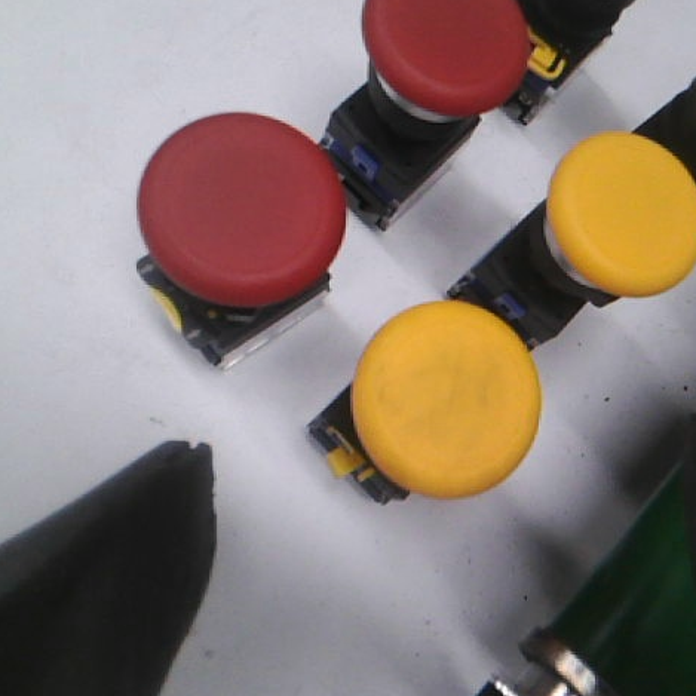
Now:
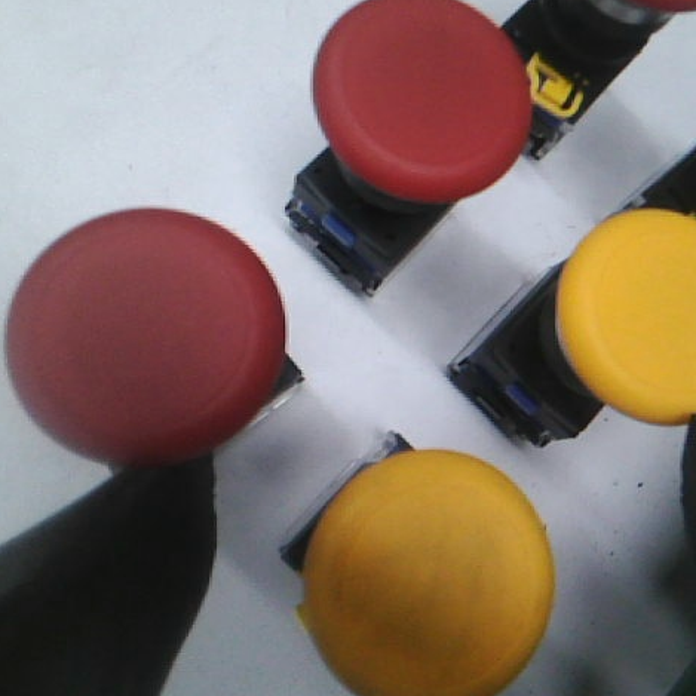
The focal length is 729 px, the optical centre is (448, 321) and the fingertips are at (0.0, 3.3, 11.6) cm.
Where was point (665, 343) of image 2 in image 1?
[630, 231]
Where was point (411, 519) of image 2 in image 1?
[435, 346]
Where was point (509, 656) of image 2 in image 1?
[508, 453]
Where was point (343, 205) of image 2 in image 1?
[371, 135]
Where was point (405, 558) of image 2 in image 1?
[431, 373]
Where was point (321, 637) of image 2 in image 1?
[369, 425]
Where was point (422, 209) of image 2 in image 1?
[437, 137]
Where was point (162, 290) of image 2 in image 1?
[255, 169]
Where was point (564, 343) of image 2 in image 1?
[551, 234]
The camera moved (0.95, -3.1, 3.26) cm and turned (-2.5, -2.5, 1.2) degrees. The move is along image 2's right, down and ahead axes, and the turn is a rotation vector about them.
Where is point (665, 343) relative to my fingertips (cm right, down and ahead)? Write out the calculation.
Match in image 1: (630, 231)
Lens distortion: small
Without the rotation = (630, 231) rotated by (2.5, 2.5, -1.2) degrees = (663, 193)
Shift in y = 193 - 343 = -150 px
Pixels from centre = 193 - 321 = -128 px
Depth = (focal length * move down - pixels from centre * move ahead) / shift = (729 * (-3.1) - (-128) * 3.26) / (-150) = (-2259.9 - (-417.28)) / (-150) = -1842.62 / (-150) = 12.3 cm
Right of the camera = (x - centre x) * depth / focal length = (665 - 448) * 12.3 / 729 = 3.7 cm
Down from the camera = (y - centre y) * depth / focal length = (343 - 321) * 12.3 / 729 = 0.4 cm
Offset = (right, down, depth) - fingertips = (3.7, 0.4, 12.3) - (0.0, 3.3, 11.6) = (3.7, -2.9, 0.7) cm
If I closed now, would that point be between the fingertips? no
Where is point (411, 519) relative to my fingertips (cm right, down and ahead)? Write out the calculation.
Match in image 1: (435, 346)
Lens distortion: small
Without the rotation = (435, 346) rotated by (2.5, 2.5, -1.2) degrees = (467, 314)
Shift in y = 314 - 519 = -205 px
Pixels from centre = 314 - 321 = -7 px
Depth = (focal length * move down - pixels from centre * move ahead) / shift = (729 * (-3.1) - (-7) * 3.26) / (-205) = (-2259.9 - (-22.82)) / (-205) = -2237.08 / (-205) = 10.9 cm
Right of the camera = (x - centre x) * depth / focal length = (411 - 448) * 10.9 / 729 = -0.6 cm
Down from the camera = (y - centre y) * depth / focal length = (519 - 321) * 10.9 / 729 = 3.0 cm
Offset = (right, down, depth) - fingertips = (-0.6, 3.0, 10.9) - (0.0, 3.3, 11.6) = (-0.6, -0.3, -0.7) cm
If I closed now, would that point be between the fingertips? yes
